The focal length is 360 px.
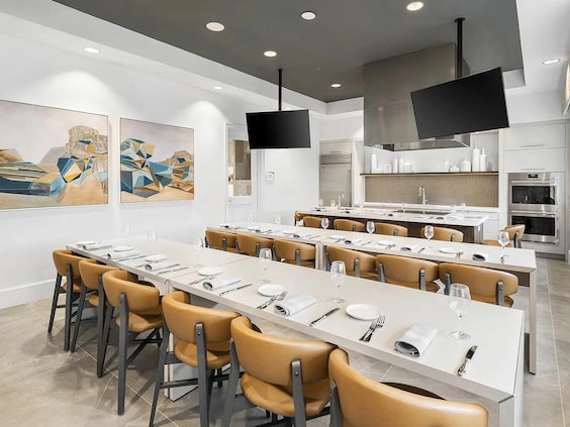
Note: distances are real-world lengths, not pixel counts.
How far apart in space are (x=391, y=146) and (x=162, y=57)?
3.61m

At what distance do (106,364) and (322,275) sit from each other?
1762 mm

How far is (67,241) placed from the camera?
4.44 m

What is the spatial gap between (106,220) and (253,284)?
336 centimetres

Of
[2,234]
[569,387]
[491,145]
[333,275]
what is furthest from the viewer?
[491,145]

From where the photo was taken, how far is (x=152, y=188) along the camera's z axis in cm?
520

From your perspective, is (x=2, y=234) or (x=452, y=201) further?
(x=452, y=201)

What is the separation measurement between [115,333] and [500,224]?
625 cm

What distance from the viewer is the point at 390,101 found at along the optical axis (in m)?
4.96

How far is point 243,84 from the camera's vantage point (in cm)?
577

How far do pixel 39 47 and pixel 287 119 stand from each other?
3.07 m

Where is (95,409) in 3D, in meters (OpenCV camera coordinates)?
(-1.14, 1.18, 2.19)

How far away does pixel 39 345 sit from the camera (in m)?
3.04

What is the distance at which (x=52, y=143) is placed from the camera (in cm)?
421

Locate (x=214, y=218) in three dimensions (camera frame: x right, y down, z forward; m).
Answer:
(-1.19, 0.09, 6.12)

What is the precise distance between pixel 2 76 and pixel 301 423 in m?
4.54

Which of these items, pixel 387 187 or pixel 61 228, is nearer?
pixel 61 228

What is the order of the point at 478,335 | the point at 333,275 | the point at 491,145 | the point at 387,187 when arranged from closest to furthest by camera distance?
the point at 478,335, the point at 333,275, the point at 491,145, the point at 387,187

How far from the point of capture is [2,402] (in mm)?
2286

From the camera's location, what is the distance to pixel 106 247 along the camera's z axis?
330cm

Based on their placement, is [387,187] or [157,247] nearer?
[157,247]

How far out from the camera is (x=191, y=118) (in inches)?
226

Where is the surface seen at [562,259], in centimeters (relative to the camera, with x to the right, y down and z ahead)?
(466, 78, 581)
